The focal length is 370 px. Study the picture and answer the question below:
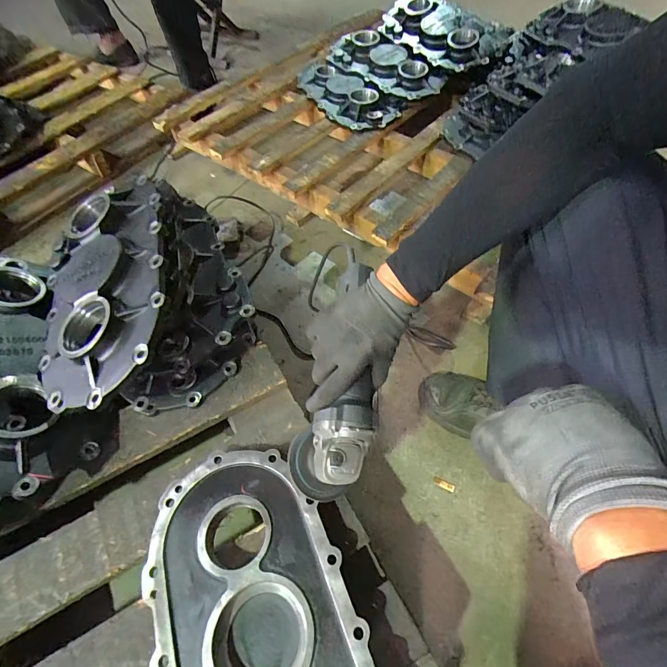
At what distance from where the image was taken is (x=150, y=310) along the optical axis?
0.473m

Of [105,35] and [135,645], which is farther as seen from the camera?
[105,35]

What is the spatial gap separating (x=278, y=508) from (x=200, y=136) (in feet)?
3.204

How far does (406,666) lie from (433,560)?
0.615 feet

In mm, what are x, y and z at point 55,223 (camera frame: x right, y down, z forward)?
(-754, -298, 1013)

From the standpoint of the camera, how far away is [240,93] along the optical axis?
3.841ft

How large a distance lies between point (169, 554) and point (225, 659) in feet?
0.410

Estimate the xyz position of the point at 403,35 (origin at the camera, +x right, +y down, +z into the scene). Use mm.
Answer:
(204, -867, 1084)

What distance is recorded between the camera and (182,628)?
0.403 m

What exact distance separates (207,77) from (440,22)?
2.653ft

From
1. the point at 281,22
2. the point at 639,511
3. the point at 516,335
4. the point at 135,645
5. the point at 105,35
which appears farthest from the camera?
the point at 281,22

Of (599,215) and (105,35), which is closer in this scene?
(599,215)

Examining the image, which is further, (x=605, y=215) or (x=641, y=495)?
(x=605, y=215)

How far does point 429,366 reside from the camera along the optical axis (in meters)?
0.758

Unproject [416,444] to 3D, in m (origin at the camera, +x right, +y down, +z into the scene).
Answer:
(0.149, 0.199, 0.670)

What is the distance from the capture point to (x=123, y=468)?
1.733 feet

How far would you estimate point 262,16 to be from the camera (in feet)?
4.893

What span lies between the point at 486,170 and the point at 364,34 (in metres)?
1.017

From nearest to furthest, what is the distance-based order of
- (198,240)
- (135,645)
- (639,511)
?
(639,511) → (135,645) → (198,240)

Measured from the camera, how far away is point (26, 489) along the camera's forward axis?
0.442 meters

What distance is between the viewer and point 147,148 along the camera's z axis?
46.64 inches

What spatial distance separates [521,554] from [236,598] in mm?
433

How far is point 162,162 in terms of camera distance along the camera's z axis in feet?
3.680
